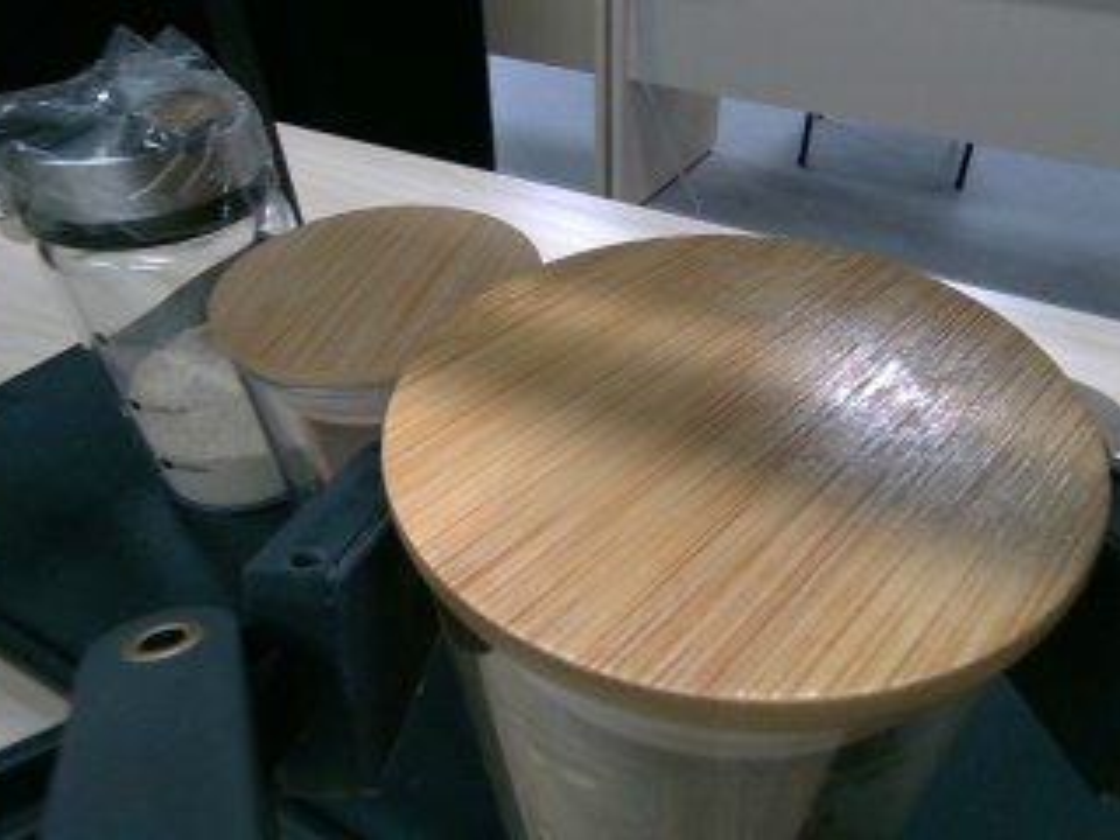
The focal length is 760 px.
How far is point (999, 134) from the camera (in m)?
1.37
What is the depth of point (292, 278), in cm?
15.9
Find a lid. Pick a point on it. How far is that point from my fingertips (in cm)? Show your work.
Where the fingertips would meet: at (695, 464), depth ≈ 11.2 cm
Lid: at (743, 467), depth ≈ 5.8 cm
Ahead = object depth - fingertip depth = 5.8 - 11.2 = -5.4 cm
Right of the fingertips ≈ -0.1 cm
Down from the fingertips ≈ -0.3 cm
Distance = √(ahead² + right² + down²) = √((-5.4)² + (-0.1)² + (-0.3)²) = 5.4 cm
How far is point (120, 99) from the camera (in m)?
0.17
